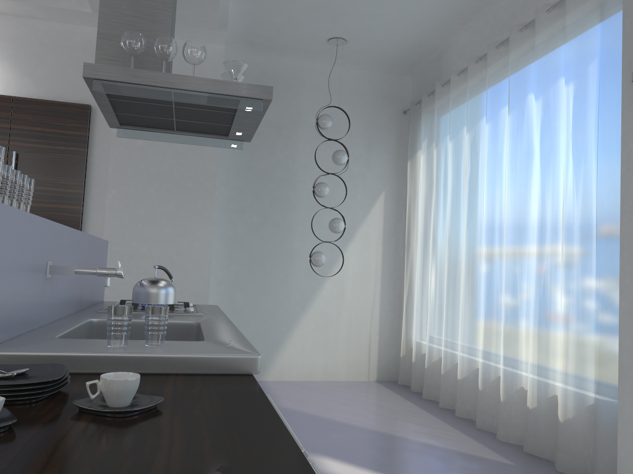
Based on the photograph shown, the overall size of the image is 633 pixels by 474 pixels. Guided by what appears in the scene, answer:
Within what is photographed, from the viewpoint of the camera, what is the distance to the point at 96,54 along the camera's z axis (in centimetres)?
289

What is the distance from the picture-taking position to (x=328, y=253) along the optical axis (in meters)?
6.05

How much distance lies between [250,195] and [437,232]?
201cm

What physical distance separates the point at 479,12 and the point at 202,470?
4.86 meters

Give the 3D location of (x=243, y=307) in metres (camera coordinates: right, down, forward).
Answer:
(-0.77, 0.74, 5.80)

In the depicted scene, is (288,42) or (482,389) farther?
(288,42)

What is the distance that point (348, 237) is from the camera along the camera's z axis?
6.11 meters

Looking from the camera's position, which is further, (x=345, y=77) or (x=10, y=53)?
(x=345, y=77)

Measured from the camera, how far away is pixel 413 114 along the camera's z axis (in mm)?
6029

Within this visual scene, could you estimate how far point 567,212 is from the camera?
11.3ft

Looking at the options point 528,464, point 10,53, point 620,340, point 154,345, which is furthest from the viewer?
point 10,53

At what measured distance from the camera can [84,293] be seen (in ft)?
9.33

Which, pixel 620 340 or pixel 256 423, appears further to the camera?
pixel 620 340

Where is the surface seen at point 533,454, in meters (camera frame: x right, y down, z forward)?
(1.44, 1.45, 3.64)

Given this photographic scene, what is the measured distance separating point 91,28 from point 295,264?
2981 millimetres

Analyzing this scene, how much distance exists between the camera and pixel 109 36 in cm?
291

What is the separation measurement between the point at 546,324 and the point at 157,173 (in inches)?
133

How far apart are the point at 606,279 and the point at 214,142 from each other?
8.37 feet

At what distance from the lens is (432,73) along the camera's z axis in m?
5.84

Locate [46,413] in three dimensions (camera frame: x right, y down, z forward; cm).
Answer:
(-52, 34, 106)

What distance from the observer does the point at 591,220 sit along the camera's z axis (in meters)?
3.34

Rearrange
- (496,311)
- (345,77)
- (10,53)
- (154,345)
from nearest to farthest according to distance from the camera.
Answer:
(154,345) → (496,311) → (10,53) → (345,77)

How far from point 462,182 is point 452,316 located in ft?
3.93
